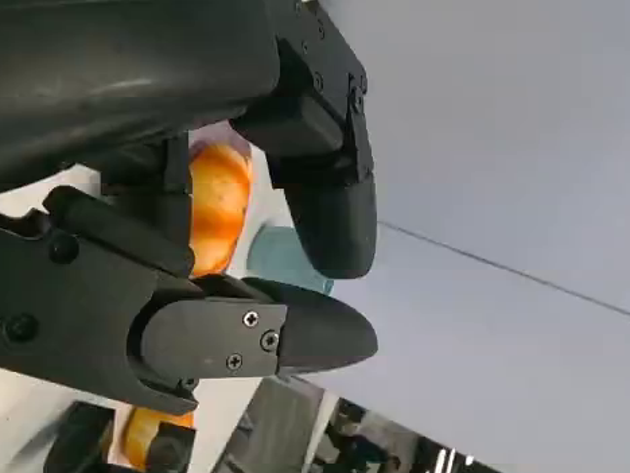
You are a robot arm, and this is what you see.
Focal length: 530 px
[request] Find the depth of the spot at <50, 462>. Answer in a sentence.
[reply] Relative to the camera, the spot at <50, 462> sits at a depth of 12.6 inches.
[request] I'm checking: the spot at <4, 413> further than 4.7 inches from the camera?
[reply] Yes
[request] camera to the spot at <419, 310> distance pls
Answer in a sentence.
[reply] Seen from the camera, the spot at <419, 310> lies at a depth of 28.4 inches.
